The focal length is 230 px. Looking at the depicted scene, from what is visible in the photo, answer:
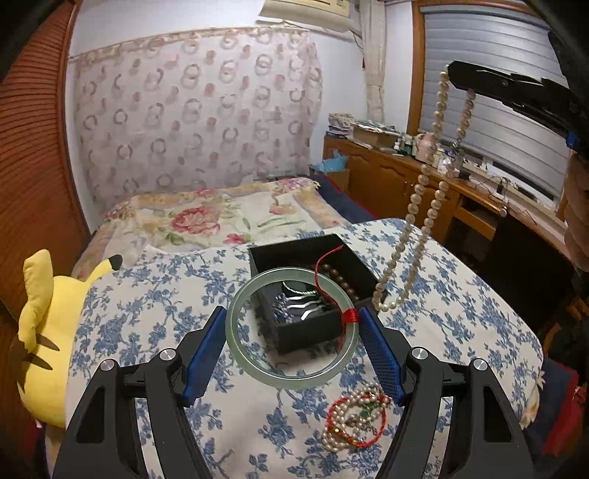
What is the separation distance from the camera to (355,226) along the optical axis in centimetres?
46.1

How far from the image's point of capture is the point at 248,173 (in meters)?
2.054

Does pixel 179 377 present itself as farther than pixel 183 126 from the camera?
No

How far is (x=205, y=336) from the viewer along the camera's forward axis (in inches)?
3.42

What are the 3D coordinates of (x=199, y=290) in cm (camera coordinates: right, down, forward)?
(-13.3, 5.6, 29.5)

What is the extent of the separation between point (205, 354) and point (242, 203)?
117.6 centimetres

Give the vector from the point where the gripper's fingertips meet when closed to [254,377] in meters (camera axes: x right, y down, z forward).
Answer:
(-0.019, 0.026, -0.035)

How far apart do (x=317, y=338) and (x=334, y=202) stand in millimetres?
1106

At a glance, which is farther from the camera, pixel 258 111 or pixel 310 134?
pixel 310 134

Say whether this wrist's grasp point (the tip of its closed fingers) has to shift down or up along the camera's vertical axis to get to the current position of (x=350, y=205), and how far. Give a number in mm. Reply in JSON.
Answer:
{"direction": "up", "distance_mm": 285}

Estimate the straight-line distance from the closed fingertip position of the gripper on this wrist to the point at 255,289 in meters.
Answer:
0.026

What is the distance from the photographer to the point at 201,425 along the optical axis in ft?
0.495

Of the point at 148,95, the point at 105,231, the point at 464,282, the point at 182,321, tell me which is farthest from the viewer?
the point at 148,95

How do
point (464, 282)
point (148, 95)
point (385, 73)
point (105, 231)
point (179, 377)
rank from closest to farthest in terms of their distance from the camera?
point (179, 377) → point (464, 282) → point (105, 231) → point (148, 95) → point (385, 73)

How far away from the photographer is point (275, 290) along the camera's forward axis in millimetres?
298

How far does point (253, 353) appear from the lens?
0.225 m

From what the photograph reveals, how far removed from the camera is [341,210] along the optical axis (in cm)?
117.5

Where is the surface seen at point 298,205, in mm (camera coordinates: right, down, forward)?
(24, -239, 1190)

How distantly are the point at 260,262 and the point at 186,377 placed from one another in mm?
236

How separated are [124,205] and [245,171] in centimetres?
123.7

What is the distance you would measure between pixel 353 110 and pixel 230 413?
103.04 inches

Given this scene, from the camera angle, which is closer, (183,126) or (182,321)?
(182,321)

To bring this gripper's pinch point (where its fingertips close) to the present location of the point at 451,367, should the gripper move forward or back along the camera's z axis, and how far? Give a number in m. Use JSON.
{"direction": "back", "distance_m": 0.066}

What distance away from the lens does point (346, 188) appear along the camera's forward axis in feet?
6.479

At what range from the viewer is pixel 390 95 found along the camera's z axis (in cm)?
165.6

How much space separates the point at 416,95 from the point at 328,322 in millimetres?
2132

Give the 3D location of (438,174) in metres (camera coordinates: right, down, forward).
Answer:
(0.931, -0.491, 1.185)
